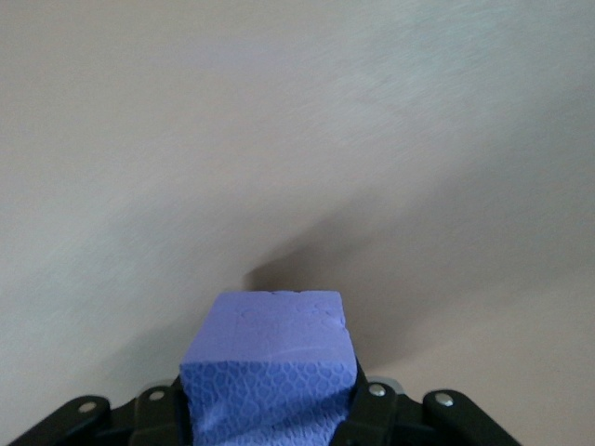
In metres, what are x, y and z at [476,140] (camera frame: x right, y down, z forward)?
(0.085, -0.040, 0.172)

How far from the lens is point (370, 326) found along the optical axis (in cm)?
19.0

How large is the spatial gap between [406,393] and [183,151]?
174mm

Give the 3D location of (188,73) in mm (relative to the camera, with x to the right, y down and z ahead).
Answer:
(-54, -72, 172)

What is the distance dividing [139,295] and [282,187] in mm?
96

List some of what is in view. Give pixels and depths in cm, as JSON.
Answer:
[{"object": "purple cube", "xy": [270, 373], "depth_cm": 11.6}]

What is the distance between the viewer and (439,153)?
0.174 meters

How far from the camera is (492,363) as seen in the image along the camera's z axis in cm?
19.1

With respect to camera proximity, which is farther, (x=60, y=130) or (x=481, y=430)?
(x=60, y=130)

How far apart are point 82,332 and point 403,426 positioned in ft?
0.579

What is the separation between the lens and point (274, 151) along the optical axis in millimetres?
176

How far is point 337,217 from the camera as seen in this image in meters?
0.181

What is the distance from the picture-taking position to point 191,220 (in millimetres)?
184

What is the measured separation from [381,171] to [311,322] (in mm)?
82

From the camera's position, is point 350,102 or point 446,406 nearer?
point 446,406

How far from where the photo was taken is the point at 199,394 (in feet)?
0.385

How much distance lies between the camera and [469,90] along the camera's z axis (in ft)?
0.553
